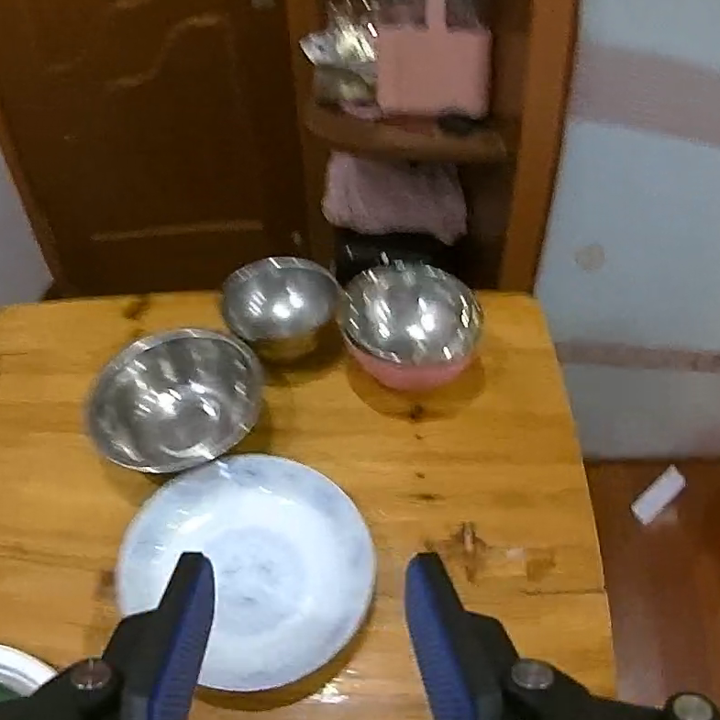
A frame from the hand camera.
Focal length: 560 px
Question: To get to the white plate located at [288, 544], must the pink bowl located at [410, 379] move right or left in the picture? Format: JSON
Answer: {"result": "left"}

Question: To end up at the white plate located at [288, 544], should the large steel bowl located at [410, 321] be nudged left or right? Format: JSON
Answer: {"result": "left"}

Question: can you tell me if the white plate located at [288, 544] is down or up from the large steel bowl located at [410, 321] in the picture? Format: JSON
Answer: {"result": "down"}

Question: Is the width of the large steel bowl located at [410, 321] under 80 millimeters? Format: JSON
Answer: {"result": false}

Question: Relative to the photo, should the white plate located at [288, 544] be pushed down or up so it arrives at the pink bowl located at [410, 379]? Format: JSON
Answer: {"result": "up"}

